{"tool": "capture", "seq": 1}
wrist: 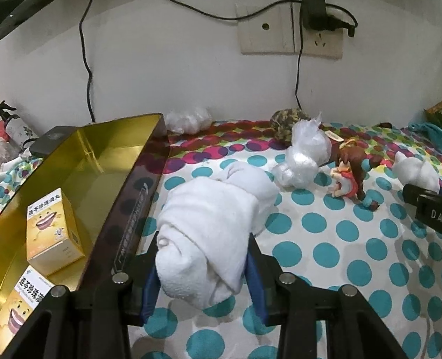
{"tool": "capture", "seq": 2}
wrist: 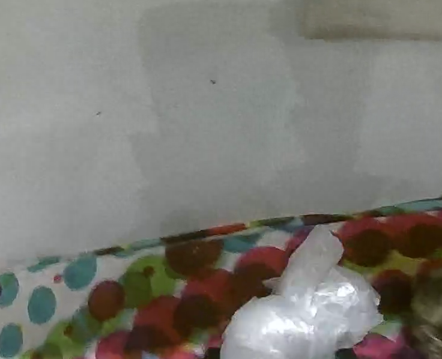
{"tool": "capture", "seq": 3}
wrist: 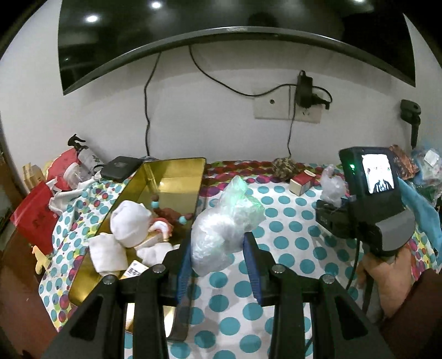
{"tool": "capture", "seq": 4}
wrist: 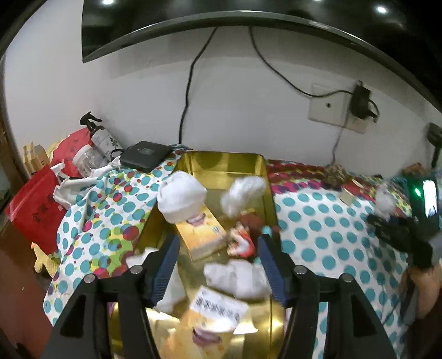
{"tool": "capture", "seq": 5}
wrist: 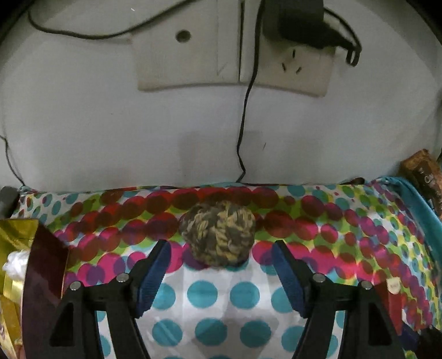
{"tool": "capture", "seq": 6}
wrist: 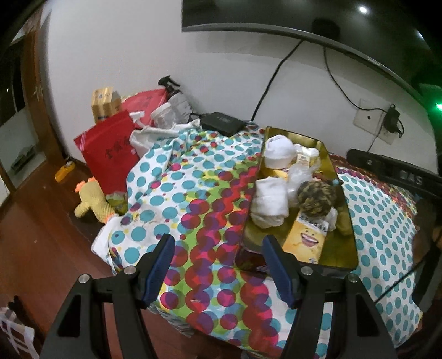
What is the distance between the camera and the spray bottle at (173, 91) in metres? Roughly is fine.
The camera is 0.47 meters from the spray bottle at (173, 91).
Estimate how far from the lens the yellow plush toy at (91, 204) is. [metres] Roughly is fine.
Approximately 0.38 meters.
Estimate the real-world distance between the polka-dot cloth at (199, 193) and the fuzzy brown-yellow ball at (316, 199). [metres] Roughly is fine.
Around 0.19 meters, point to point.
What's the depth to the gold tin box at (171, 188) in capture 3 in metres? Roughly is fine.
Roughly 0.37 meters.
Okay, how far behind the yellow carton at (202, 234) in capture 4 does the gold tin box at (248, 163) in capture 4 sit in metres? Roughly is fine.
The gap is 0.13 meters.
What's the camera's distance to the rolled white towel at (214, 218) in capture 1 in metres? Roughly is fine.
I'd estimate 0.10 meters.
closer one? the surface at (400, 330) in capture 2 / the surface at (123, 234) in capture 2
Pretty sure it's the surface at (400, 330) in capture 2.
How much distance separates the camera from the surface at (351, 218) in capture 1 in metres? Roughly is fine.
The camera is 0.18 meters from the surface at (351, 218) in capture 1.
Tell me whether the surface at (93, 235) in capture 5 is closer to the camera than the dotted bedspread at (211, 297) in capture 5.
no
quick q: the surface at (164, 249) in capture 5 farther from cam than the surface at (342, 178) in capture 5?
no
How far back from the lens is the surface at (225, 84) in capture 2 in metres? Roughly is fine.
The surface at (225, 84) in capture 2 sits about 0.18 meters away.
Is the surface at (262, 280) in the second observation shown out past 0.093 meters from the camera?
yes
